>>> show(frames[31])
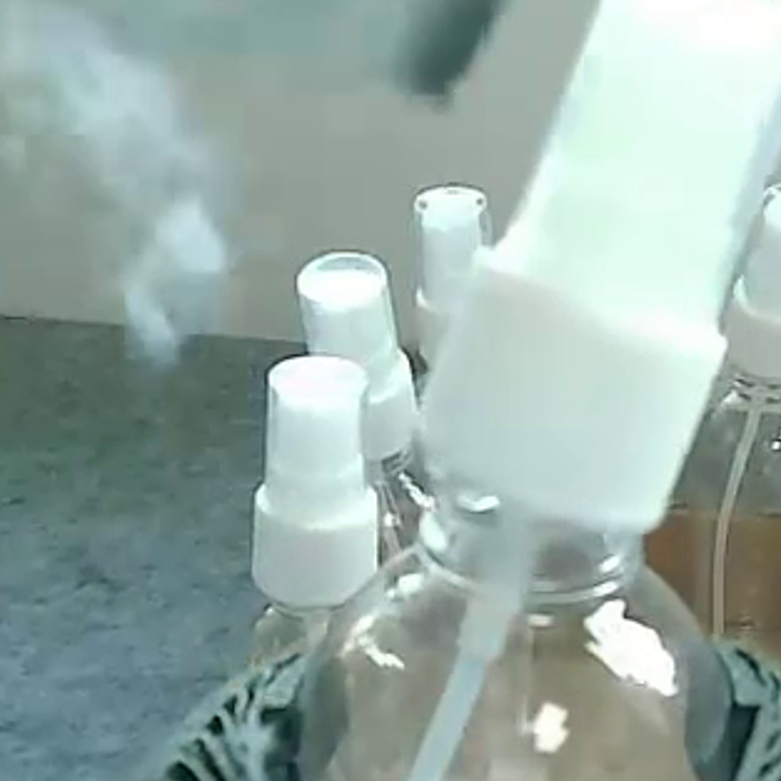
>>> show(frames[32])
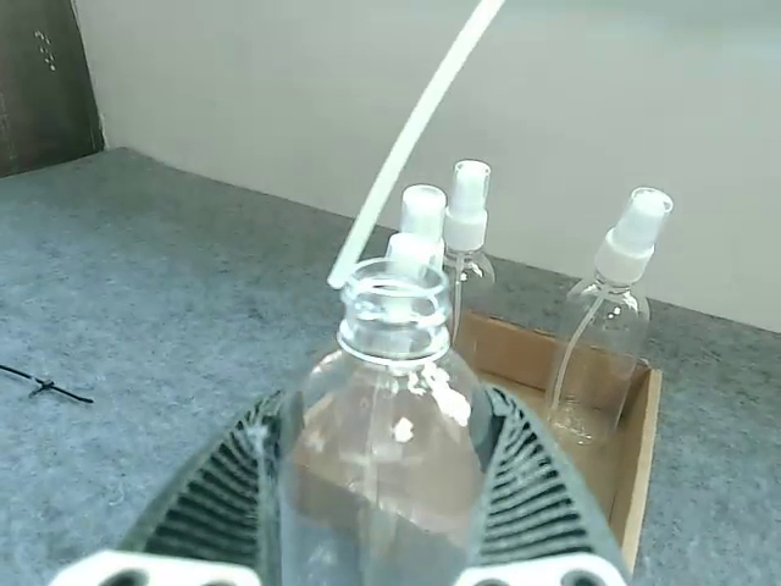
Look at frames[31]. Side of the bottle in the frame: right.
